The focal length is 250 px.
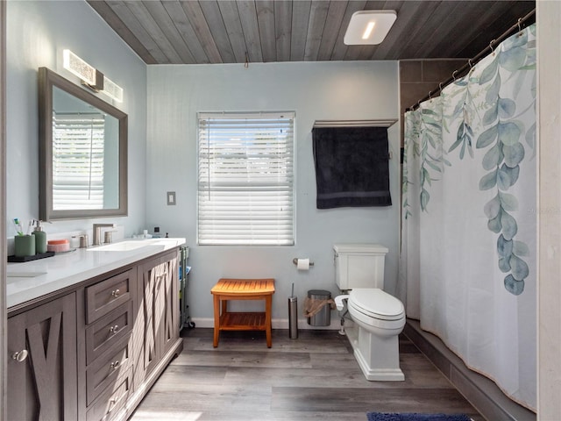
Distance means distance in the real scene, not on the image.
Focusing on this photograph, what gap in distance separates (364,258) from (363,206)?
0.49m

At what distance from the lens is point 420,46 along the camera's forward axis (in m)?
2.14

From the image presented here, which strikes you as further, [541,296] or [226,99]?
[226,99]

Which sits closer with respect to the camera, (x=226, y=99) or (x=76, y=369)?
(x=76, y=369)

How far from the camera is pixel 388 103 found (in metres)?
2.37

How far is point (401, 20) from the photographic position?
1.83 metres

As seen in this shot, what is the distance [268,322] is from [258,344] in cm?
23

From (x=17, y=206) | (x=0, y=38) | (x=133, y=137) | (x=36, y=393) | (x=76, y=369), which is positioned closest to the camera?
(x=0, y=38)

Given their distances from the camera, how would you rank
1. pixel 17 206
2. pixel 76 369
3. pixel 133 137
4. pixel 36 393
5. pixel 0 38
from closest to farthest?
pixel 0 38 → pixel 36 393 → pixel 76 369 → pixel 17 206 → pixel 133 137

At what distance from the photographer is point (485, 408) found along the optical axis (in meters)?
1.37

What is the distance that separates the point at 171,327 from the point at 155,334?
0.24 m

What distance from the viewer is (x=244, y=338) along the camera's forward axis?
7.14 feet

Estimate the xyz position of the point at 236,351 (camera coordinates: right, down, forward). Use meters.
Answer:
(-0.35, 1.11, 2.00)

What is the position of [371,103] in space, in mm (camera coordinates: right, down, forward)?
(849, -1005, 2365)

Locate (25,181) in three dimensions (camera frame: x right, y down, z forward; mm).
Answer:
(-1299, -150, 1289)

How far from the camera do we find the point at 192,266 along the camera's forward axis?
2396 millimetres

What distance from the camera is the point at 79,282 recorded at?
102cm

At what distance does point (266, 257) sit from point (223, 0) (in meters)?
1.96

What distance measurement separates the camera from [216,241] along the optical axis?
2.42 m

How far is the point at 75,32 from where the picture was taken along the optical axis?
1592 millimetres

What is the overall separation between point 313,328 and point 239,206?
1.33m

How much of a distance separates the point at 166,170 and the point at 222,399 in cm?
190
